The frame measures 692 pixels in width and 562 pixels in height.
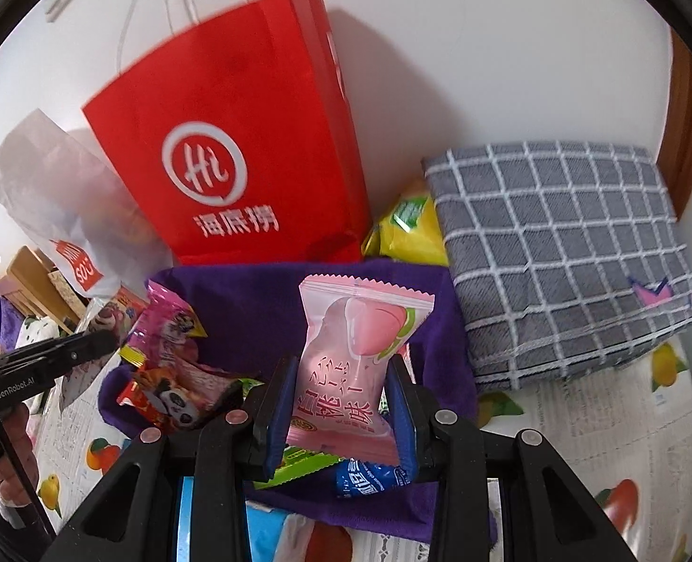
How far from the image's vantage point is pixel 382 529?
12.2 cm

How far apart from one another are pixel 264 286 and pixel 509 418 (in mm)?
257

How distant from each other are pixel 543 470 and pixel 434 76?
313 millimetres

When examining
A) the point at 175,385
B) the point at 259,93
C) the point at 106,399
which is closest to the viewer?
the point at 259,93

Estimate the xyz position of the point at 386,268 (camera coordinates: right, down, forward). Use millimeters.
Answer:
(36, -11, 256)

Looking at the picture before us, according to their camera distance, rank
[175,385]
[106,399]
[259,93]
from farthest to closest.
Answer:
[106,399] > [175,385] > [259,93]

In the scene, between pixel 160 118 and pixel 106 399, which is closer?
pixel 160 118

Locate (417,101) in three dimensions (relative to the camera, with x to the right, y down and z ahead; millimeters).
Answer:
(74, -185, 254)

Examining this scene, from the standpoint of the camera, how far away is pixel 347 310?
105 millimetres

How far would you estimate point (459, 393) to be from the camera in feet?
0.561

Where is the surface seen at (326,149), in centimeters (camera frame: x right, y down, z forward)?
(-1.4, -9.7, 19.8)

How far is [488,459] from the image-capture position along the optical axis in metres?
0.061

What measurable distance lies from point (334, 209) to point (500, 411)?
21.0cm

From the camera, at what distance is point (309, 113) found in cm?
17.6

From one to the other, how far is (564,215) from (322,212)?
0.235 meters

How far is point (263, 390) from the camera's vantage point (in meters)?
0.091

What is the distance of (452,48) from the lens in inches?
7.98

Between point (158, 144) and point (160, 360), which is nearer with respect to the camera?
point (158, 144)

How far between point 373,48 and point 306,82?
0.122 m

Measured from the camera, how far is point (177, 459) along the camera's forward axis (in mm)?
59

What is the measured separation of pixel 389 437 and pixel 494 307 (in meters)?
0.141

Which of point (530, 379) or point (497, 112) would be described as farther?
point (497, 112)

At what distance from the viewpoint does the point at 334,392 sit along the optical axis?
97 mm
